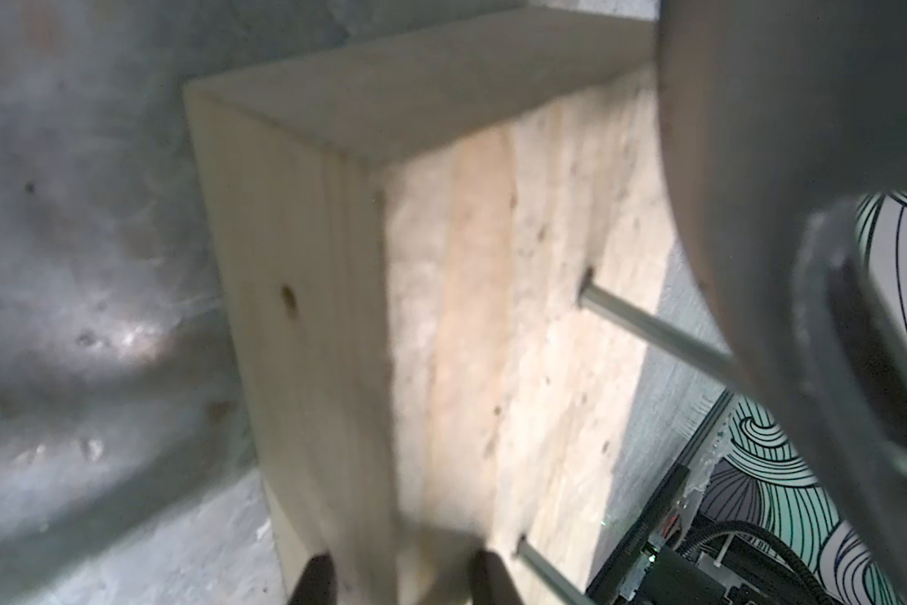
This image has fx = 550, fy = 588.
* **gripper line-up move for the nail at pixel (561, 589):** 30 millimetres right, then 9 millimetres down
